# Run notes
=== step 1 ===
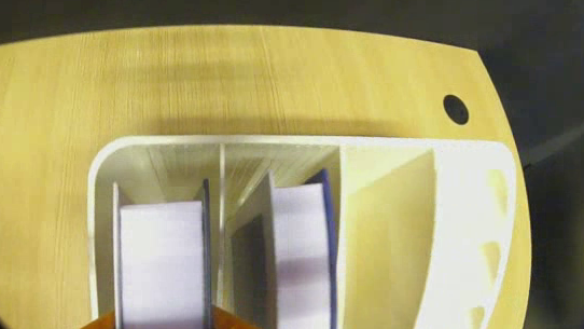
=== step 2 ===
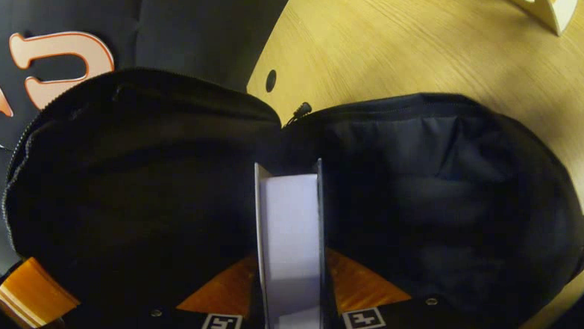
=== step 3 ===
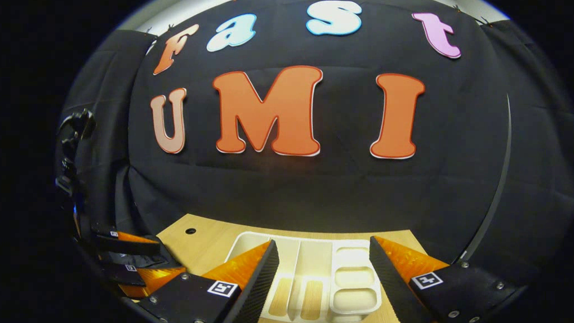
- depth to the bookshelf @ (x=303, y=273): 17in.
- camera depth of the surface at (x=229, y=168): 25in.
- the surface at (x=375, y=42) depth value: 15in.
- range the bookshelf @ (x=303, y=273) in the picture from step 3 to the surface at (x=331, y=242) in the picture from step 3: 7in.
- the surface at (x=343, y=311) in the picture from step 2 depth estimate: 3in.
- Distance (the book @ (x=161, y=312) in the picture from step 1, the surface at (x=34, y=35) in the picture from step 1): 20in.
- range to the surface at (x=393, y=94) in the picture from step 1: 20in.
